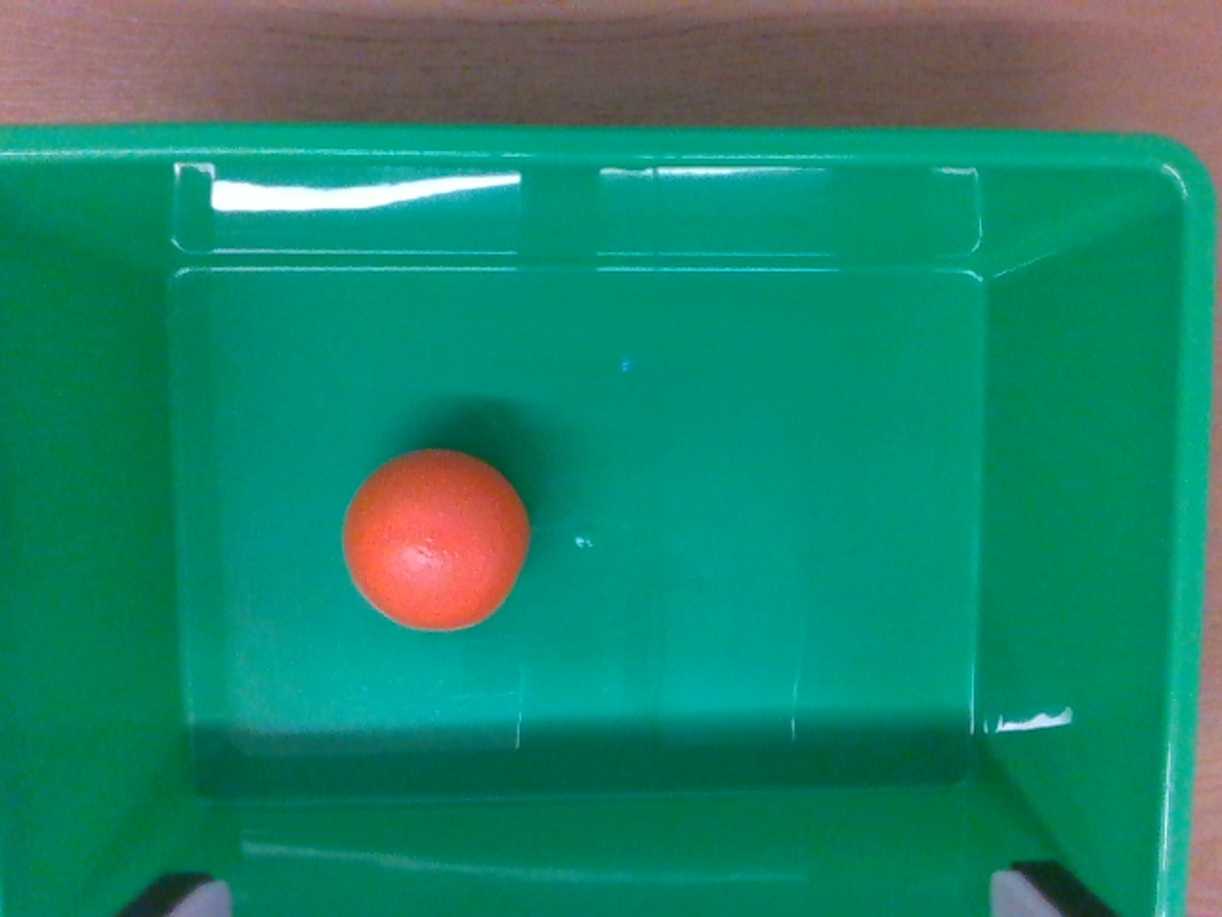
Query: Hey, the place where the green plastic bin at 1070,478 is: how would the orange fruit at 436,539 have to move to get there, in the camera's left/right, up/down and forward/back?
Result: Right: 9 inches, then up: 1 inch, then forward: 0 inches.
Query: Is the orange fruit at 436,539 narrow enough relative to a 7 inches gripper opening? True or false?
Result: True.
